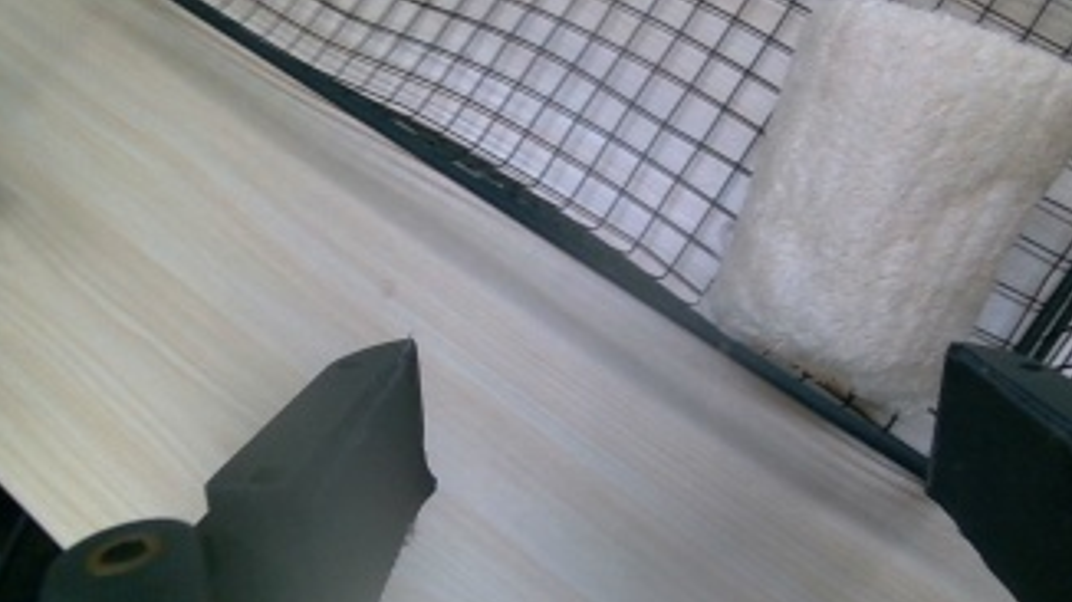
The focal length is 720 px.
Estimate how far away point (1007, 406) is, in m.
0.081
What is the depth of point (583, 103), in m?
0.235
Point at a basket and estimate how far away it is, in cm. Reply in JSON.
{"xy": [570, 67], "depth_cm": 23.8}
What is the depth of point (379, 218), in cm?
24.9
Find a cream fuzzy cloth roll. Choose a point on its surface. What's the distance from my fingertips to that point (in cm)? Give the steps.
Where the fingertips would meet: pixel (670, 379), depth ≈ 11.2 cm
Cream fuzzy cloth roll: pixel (932, 116), depth ≈ 14.0 cm
Forward = object depth − fingertip depth = 14.0 − 11.2 = 2.8 cm
Right of the fingertips ≈ 5.4 cm
Down from the fingertips ≈ -5.0 cm
Straight-line distance = √(forward² + right² + down²) = √(2.8² + 5.4² + (-5.0)²) = 7.9 cm
